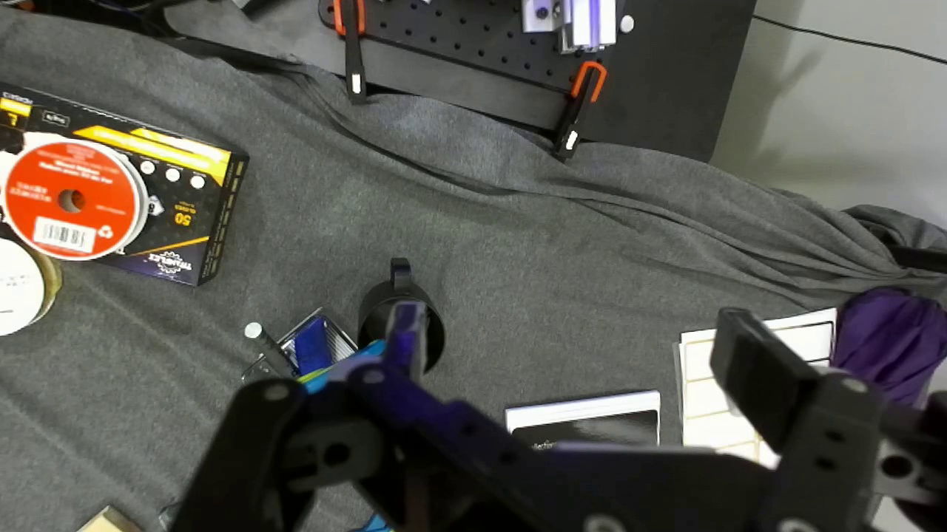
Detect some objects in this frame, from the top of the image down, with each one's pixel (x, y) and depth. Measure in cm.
- black orange clamp: [568, 133], 58.2 cm
- small cardboard box: [193, 185], 48.7 cm
- black mug: [376, 307], 55.2 cm
- purple cloth bag: [893, 339], 70.8 cm
- blue eraser: [312, 349], 54.9 cm
- black marker: [271, 351], 49.0 cm

